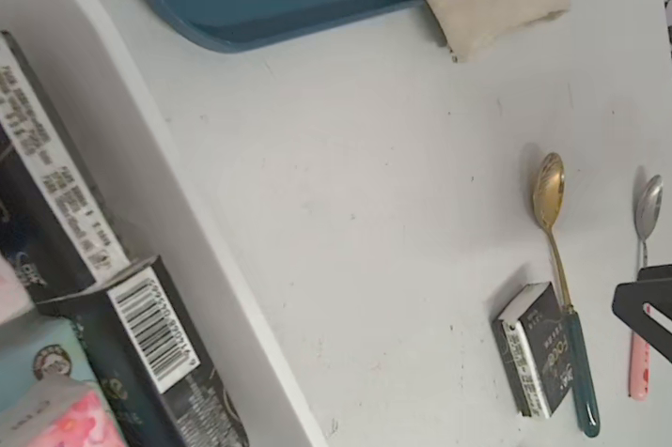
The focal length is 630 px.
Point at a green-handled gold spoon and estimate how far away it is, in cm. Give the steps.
Location: (548, 185)
Opposite edges: (544, 161), (581, 429)
Span in the image = sqrt((581 - 544)**2 + (429 - 161)**2) = 271 px
Actual span ~ 17.1 cm
Distance = focal length * actual span / span in the image = 630 * 17.1 / 271 = 39.8 cm
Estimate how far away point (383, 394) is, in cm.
30.4
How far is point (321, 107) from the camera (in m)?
0.292
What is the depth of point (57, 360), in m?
0.169
